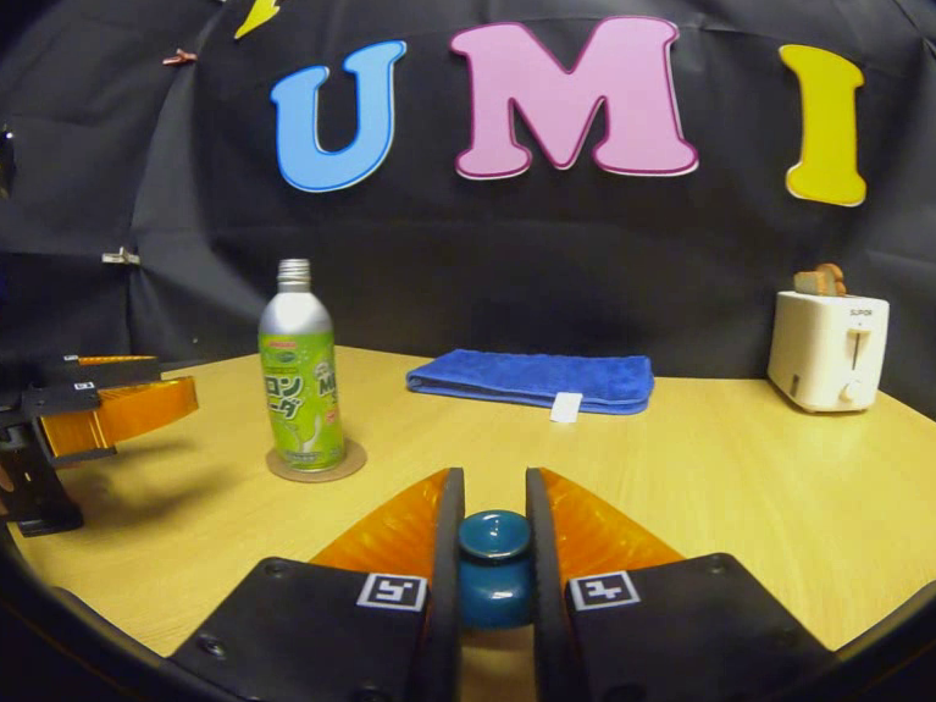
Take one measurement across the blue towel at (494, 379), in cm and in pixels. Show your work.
True size ≈ 38.0 cm
Opposite edges: (406, 377), (652, 385)
Size in the image = √((652 - 406)² + (385 - 377)²) = 246 px
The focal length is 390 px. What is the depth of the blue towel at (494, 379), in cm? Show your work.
Distance = focal length · true size / size in the image = 390 · 38.0 / 246 = 60.2 cm
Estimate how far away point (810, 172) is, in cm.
43.1
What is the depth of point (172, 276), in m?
0.679
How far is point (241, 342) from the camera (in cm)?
81.0
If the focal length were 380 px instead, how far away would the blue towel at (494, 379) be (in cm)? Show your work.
Distance = focal length · true size / size in the image = 380 · 38.0 / 246 = 58.7 cm
